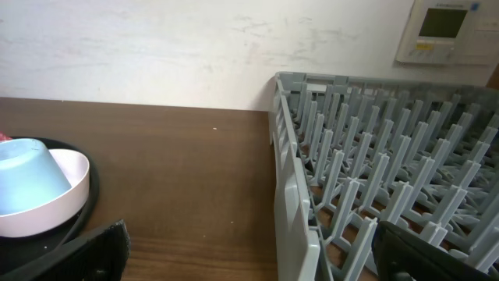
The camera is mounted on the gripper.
Which sideways direction, left or right, would not bring the gripper nearer to the light-blue cup as the camera sees it?
=> right
If the camera image were accidentally flipped horizontally once, which side of the gripper would the light-blue cup be on, right or left?
=> right
